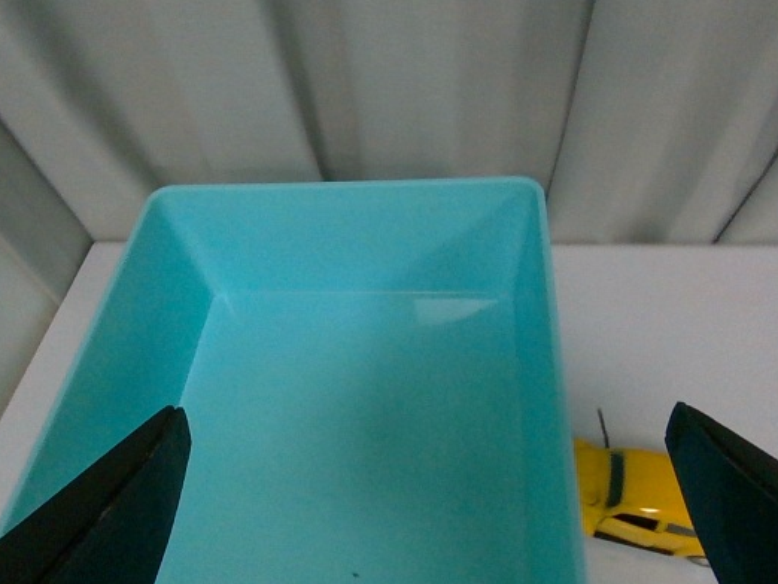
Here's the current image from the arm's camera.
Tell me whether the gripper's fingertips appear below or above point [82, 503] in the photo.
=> above
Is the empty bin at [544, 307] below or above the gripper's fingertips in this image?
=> above
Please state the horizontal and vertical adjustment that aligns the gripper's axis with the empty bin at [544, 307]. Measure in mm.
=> 81 millimeters right, 89 millimeters down
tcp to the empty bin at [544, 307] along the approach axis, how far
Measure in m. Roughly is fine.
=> around 0.17 meters
